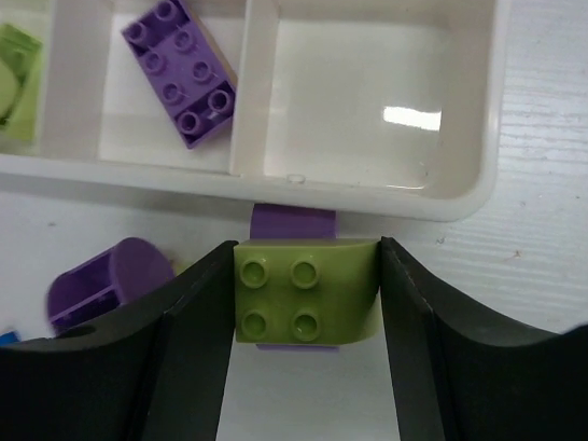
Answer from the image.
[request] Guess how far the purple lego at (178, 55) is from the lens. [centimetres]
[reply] 18.2cm
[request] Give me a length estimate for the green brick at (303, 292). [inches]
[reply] 1.8in
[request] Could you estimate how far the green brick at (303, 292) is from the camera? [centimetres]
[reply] 13.4cm
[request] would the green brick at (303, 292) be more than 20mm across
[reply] yes
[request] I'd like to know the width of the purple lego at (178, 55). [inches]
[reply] 1.3in
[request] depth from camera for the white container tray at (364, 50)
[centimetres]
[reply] 19.1cm
